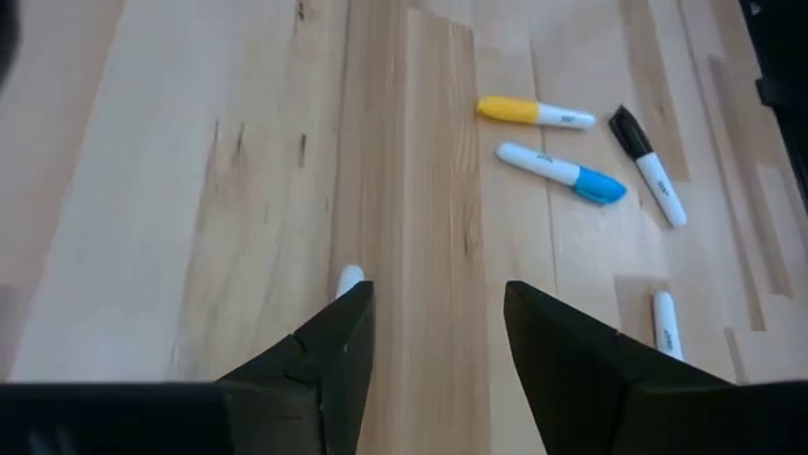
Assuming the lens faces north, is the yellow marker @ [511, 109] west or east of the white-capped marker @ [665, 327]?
west
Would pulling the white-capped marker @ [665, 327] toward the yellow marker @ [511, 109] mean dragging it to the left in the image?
yes
